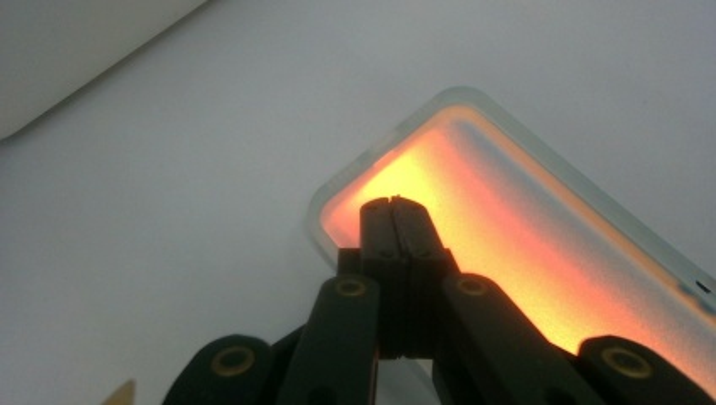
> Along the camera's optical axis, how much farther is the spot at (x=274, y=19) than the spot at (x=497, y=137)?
27 mm
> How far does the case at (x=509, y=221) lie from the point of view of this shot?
118 mm
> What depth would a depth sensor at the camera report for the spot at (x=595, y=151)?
123 mm
